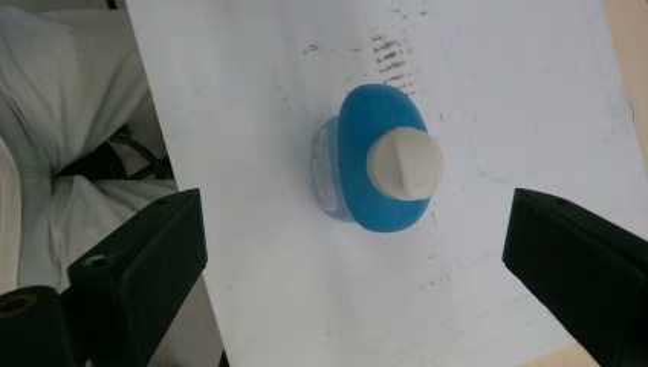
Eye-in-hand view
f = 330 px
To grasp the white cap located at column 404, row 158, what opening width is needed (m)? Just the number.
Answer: 0.032
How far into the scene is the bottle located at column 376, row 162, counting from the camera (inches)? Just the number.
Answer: 5.8
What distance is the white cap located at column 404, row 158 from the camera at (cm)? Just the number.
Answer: 13.9
